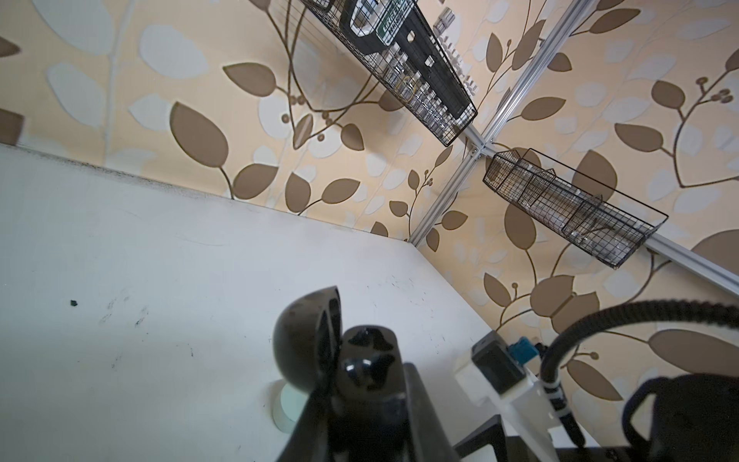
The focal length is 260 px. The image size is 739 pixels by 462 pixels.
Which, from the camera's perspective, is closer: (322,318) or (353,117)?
(322,318)

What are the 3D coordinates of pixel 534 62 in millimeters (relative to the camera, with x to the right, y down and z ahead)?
(529, -502, 822)

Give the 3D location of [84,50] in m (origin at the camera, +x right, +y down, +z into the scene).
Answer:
(-0.371, -0.220, 0.336)

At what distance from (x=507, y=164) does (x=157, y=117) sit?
2.890ft

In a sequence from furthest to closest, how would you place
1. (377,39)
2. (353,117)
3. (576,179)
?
(576,179) > (353,117) > (377,39)

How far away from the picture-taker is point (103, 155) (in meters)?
0.401

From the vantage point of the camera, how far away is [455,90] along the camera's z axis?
490mm

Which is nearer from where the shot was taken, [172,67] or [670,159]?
[172,67]

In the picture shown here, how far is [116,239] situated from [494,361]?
0.418 m

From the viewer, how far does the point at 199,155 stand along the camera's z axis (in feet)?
1.549

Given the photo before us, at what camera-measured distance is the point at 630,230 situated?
0.596m

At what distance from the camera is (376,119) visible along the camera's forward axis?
0.635 m

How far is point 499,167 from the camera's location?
0.840 m

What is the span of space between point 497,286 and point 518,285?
6.0cm

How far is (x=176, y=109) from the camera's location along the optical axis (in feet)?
1.372

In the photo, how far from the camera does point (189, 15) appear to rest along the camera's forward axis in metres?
0.369

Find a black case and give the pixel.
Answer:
(308, 340)

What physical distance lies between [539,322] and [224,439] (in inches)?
31.78
